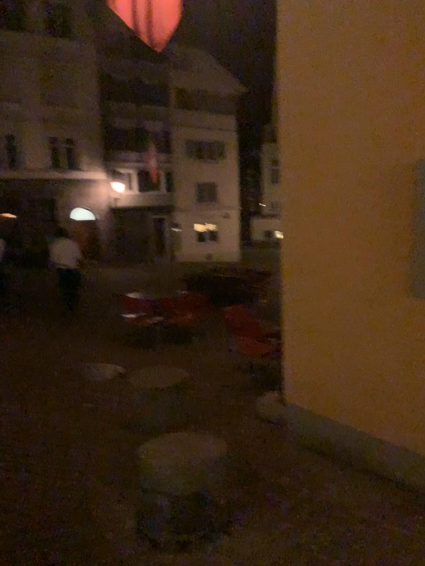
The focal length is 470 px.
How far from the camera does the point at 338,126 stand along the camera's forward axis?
2.72m

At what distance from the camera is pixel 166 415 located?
3879 millimetres

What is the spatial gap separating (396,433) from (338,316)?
0.74 m

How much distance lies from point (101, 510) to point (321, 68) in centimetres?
284

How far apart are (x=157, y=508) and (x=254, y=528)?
1.68 ft

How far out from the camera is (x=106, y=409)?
423 centimetres

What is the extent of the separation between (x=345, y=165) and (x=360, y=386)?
1.31 m

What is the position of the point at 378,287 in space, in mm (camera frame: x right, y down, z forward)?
(944, 60, 2678)

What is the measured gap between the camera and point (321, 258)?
9.71 ft

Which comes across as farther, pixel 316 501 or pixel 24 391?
pixel 24 391

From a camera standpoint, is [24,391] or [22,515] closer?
[22,515]

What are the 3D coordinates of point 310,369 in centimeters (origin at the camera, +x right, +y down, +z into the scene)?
(65, 62, 315)

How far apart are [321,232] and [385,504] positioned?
5.13ft

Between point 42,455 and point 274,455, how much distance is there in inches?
63.9

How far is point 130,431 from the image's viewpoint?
3697 millimetres

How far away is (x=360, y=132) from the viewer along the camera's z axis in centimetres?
262

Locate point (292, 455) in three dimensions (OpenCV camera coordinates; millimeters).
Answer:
(528, 1171, 3100)

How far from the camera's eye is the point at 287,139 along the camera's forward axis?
9.79ft

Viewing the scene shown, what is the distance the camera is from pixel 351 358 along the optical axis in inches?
113

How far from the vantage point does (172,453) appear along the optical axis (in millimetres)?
2436
